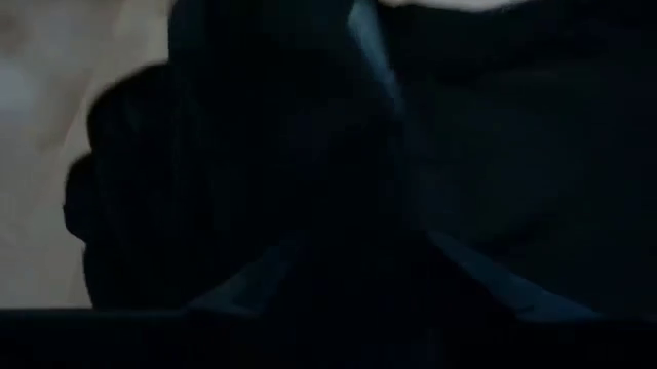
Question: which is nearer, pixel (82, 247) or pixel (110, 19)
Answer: pixel (82, 247)

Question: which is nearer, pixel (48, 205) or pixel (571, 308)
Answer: pixel (571, 308)

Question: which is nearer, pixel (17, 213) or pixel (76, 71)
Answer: pixel (17, 213)

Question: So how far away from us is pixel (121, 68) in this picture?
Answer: 32.2 centimeters

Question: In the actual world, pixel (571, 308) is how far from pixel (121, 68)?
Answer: 38.6 centimeters

